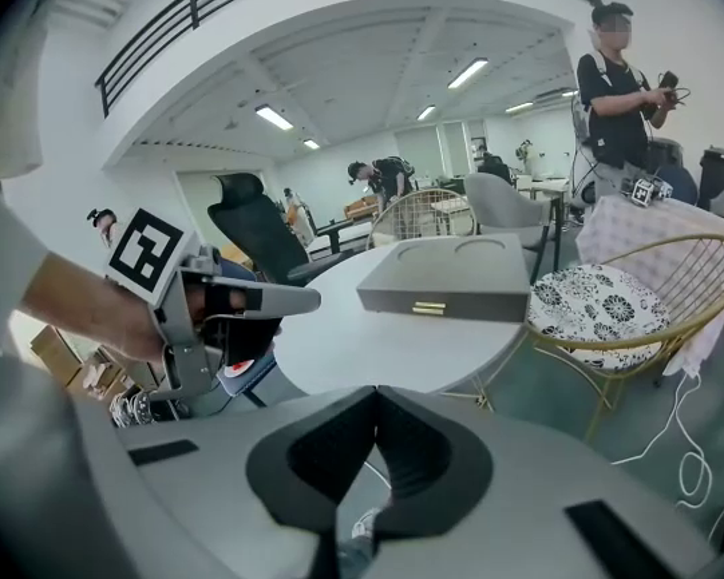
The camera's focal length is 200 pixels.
Is the box at 450,285 at less than 200 mm from the camera? Reply YES or NO. Answer: NO
